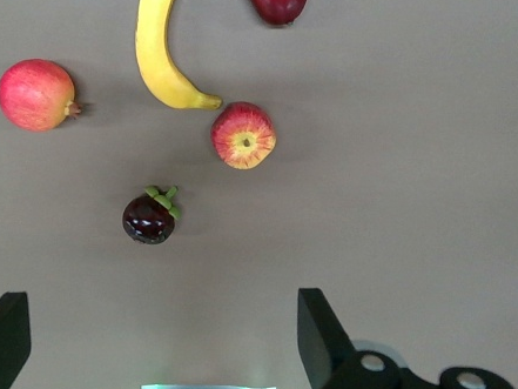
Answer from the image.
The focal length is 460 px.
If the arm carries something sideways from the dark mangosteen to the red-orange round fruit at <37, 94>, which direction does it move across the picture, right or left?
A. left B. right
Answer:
A.
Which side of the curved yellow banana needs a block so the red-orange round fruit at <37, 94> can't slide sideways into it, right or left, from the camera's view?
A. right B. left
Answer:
B.
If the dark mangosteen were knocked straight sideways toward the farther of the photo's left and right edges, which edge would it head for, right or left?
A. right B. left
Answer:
A.
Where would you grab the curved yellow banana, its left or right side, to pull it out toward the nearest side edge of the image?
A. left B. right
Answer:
A.
